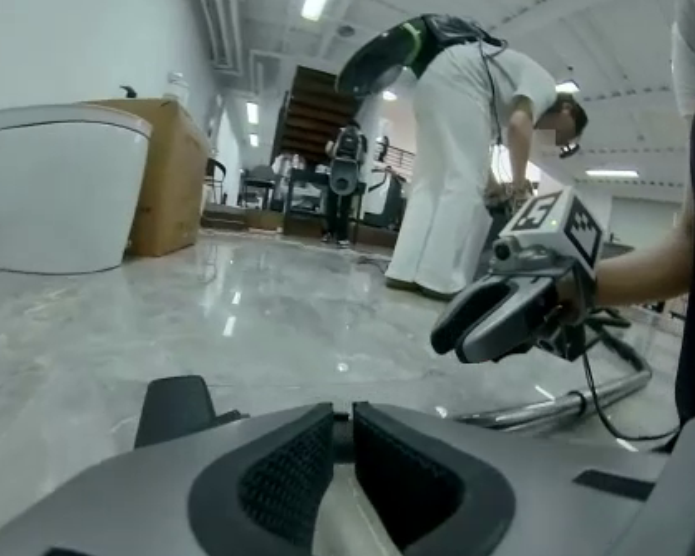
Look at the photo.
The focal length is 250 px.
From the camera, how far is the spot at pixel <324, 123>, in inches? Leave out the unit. 171.1
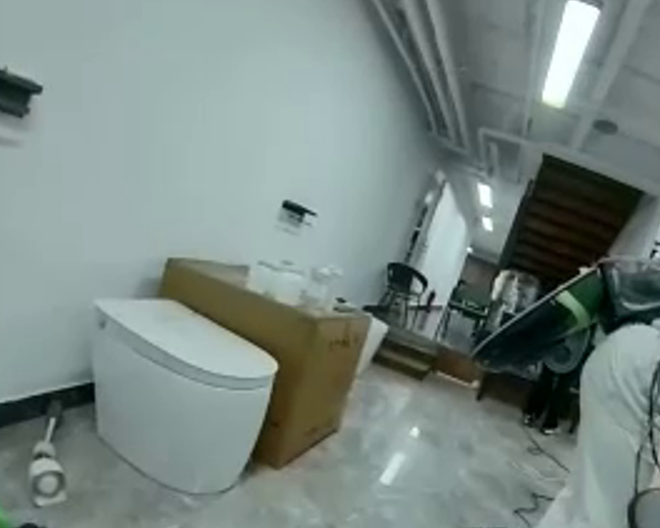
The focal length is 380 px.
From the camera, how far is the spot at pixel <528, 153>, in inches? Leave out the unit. 158.4
